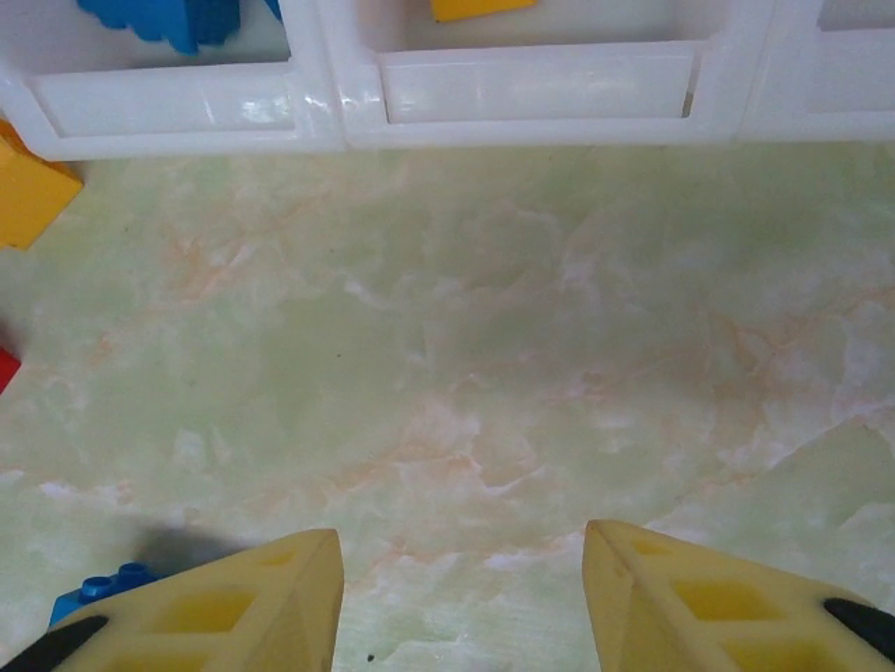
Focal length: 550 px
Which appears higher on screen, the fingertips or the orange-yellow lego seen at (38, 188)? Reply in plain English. In the picture, the orange-yellow lego seen at (38, 188) appears higher than the fingertips.
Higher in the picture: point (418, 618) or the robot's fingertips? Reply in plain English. In the picture, the robot's fingertips appear higher than point (418, 618).
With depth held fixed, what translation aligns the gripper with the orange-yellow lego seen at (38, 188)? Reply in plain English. Lining the jaws up with the orange-yellow lego seen at (38, 188) requires a translation of 0.165 m to the left and 0.036 m up.
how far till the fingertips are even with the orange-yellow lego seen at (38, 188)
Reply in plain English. The along-axis distance from the fingertips to the orange-yellow lego seen at (38, 188) works out to 0.148 m.
